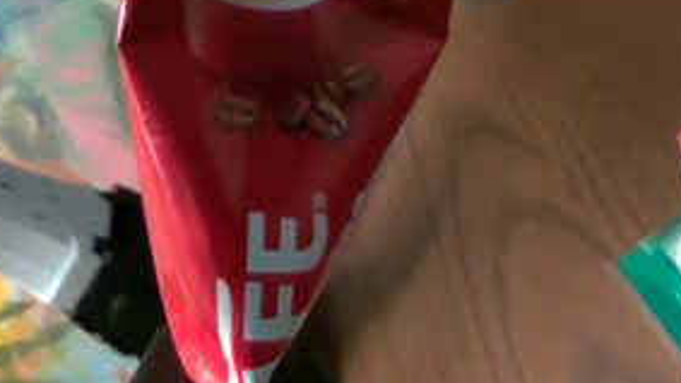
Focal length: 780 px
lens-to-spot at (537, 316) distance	42 centimeters
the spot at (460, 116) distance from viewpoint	55 centimeters
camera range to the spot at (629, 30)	47 centimeters
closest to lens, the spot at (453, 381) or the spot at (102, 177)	The spot at (453, 381)
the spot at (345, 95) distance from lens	9 centimeters
